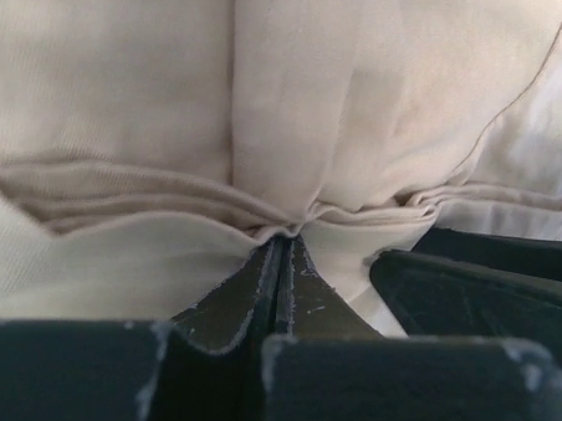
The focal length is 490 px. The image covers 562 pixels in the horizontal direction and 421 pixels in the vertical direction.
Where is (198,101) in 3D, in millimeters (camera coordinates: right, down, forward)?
(-21, -28, 122)

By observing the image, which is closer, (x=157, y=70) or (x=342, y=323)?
(x=342, y=323)

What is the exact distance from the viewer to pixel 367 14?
0.403ft

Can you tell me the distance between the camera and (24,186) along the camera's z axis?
10.8 centimetres

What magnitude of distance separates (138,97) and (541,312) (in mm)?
113

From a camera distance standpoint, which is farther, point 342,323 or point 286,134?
point 286,134

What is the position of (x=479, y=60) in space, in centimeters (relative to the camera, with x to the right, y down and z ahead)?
(6.2, -4.7, 14.7)

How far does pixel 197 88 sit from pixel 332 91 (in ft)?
0.12

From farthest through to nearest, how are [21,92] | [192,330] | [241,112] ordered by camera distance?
1. [241,112]
2. [21,92]
3. [192,330]

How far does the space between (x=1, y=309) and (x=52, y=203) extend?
0.03 m

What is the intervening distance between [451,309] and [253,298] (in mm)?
74

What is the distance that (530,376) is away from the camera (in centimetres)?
3.2

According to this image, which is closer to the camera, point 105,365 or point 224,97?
point 105,365

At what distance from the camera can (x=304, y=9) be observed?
4.51 inches

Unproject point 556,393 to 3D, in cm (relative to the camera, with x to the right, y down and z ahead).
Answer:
(1.8, 1.2, 3.1)

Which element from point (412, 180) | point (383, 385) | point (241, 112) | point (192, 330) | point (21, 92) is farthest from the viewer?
point (412, 180)

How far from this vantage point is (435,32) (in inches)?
5.46

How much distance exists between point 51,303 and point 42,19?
0.226 ft

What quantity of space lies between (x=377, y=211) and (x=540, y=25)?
0.08 meters

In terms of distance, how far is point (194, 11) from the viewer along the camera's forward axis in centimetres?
11.1

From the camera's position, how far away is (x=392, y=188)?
0.15 m

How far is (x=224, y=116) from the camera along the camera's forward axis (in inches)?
5.00

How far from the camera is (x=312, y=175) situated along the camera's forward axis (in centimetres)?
13.5
